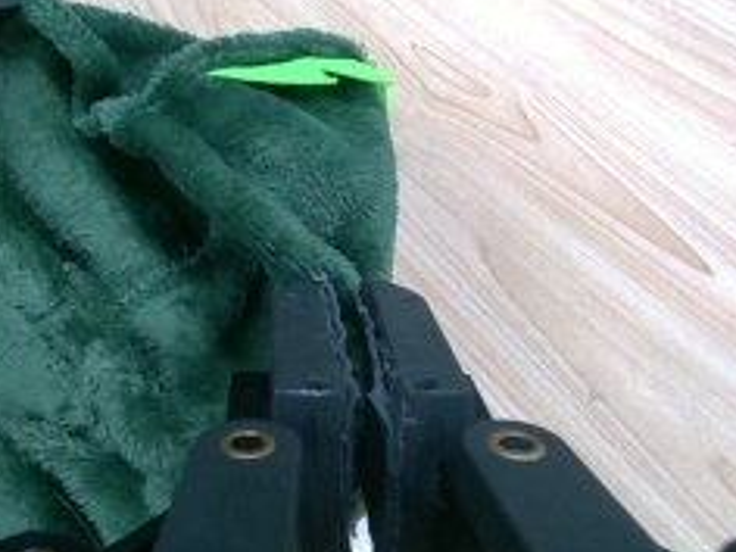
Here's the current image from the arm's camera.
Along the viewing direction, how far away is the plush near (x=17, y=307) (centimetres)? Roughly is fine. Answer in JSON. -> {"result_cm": 12}
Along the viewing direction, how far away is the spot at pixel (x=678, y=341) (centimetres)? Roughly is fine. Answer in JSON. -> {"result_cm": 22}
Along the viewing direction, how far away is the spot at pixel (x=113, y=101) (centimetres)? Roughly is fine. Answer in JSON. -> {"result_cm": 13}
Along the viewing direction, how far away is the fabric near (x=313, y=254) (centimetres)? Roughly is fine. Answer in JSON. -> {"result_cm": 10}
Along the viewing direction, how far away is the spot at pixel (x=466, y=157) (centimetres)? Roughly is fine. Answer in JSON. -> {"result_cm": 24}
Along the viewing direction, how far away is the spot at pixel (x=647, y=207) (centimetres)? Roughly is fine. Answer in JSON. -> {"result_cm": 24}
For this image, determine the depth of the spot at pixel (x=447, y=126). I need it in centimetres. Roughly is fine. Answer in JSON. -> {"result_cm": 25}
